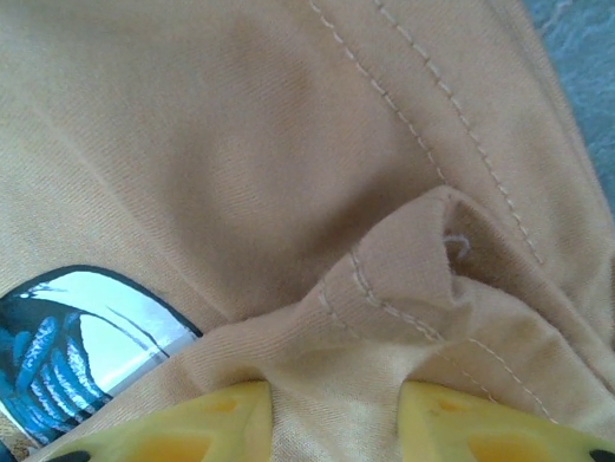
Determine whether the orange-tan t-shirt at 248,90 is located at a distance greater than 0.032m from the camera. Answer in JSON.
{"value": true}
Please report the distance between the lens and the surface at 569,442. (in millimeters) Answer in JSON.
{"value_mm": 63}
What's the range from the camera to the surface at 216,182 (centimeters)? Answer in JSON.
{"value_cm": 7.7}
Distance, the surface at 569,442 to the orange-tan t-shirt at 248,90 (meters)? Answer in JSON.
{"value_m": 0.070}
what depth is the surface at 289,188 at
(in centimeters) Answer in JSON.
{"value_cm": 7.6}
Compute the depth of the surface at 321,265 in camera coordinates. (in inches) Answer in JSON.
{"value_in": 3.2}
